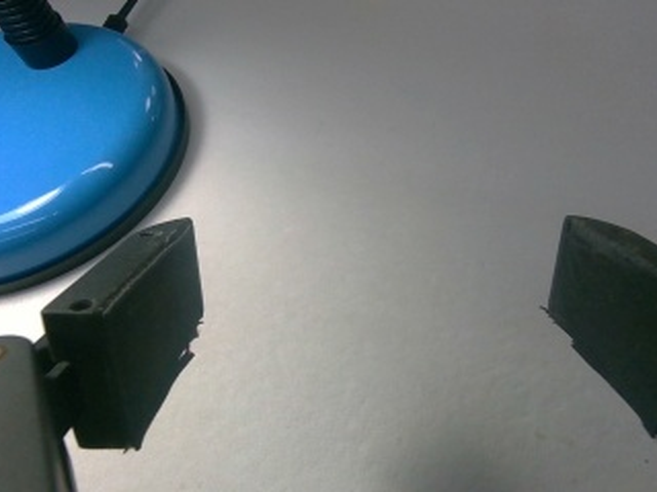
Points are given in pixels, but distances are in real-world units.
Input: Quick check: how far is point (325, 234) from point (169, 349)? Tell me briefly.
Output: As the crow flies, point (325, 234) to point (169, 349) is 0.092 m.
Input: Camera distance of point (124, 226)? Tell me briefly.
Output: The distance between the lens and point (124, 226) is 0.172 m.
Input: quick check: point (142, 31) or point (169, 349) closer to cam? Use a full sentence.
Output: Point (142, 31) and point (169, 349) differ in depth, and the closer of them is point (169, 349).
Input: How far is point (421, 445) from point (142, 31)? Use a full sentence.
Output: In the real scene, point (421, 445) and point (142, 31) are separated by 0.247 m, point to point.
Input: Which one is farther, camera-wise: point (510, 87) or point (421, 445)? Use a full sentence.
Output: Comparing how far point (510, 87) and point (421, 445) are from the camera, the farther is point (510, 87).
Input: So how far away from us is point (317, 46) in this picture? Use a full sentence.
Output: In this image, the depth of point (317, 46) is roughly 0.227 m.
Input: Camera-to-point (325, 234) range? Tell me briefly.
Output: The distance between the lens and point (325, 234) is 0.166 m.
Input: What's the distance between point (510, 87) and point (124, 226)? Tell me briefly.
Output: distance from point (510, 87) to point (124, 226) is roughly 0.176 m
